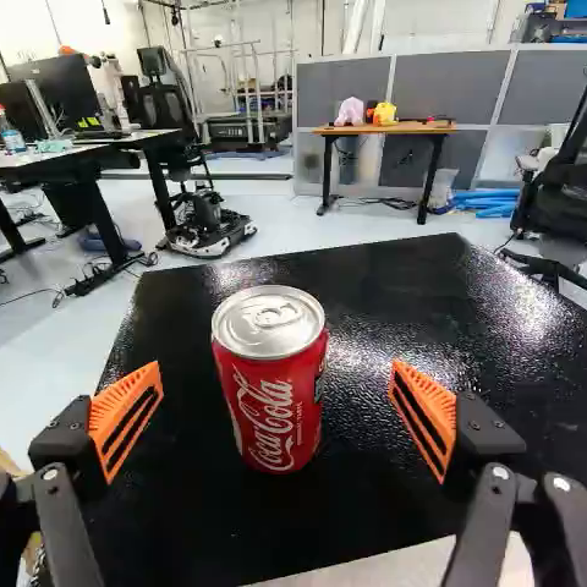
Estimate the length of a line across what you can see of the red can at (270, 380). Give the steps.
True size: about 11.4 cm
Endpoints: (270, 285), (270, 472)
Size in the image = 472 - 285 = 187 px
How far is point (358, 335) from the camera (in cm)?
27.9
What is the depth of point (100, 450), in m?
0.121
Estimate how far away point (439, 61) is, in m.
2.220
